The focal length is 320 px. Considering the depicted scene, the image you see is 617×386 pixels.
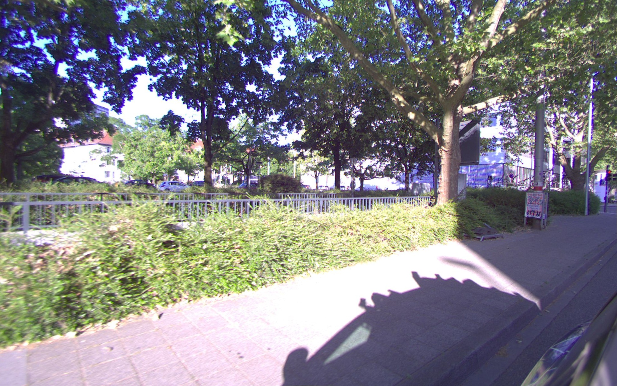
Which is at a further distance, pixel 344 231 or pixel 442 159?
pixel 442 159

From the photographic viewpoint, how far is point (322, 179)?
2694 inches

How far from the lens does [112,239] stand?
365cm

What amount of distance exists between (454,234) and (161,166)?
5010cm

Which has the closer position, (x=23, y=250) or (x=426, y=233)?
(x=23, y=250)

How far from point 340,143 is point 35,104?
623 inches

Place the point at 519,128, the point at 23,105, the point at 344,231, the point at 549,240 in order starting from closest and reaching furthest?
the point at 344,231 < the point at 549,240 < the point at 23,105 < the point at 519,128

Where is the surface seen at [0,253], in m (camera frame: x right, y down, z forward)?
(-3.11, 0.63, 3.26)

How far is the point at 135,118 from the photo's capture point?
71.5 m

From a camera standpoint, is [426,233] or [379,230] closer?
[379,230]

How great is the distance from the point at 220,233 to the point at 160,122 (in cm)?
1590

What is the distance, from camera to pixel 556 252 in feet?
23.0

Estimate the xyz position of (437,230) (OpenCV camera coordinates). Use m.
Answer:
(3.21, 0.95, 7.70)

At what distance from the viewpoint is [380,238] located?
6.85 meters

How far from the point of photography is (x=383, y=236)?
259 inches

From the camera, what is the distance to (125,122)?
69427mm

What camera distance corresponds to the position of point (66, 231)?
12.8ft

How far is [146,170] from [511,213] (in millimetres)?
53264

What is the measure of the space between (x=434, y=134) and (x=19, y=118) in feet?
72.4

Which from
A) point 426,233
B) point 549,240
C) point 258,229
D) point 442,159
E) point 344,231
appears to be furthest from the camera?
point 442,159

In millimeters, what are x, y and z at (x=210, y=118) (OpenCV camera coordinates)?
(-4722, -3412, 16033)

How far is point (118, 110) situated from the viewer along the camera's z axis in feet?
51.5

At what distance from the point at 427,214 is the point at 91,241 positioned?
745 cm
